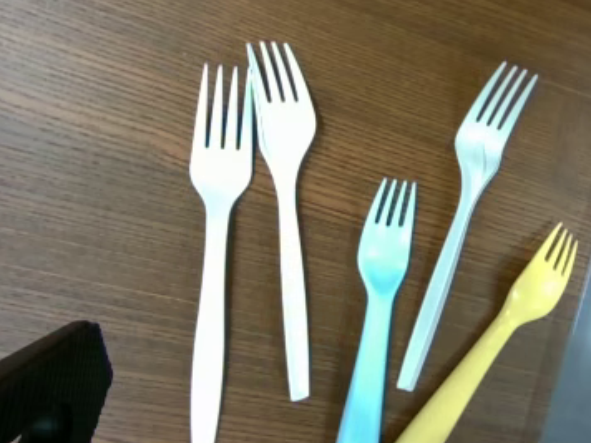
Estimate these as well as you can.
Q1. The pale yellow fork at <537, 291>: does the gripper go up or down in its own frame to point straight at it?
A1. Down.

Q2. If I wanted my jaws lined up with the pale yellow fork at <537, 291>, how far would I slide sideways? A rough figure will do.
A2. Right by 9cm.

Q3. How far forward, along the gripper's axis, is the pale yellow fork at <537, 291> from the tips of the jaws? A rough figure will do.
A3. 14cm.

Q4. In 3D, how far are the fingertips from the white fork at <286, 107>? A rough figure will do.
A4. 17cm.

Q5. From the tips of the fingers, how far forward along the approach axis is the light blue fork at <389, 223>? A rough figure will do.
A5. 15cm.

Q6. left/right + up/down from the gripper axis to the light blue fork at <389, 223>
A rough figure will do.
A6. Right by 1cm / down by 7cm.

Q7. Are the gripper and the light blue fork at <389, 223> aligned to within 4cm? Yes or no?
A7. No.

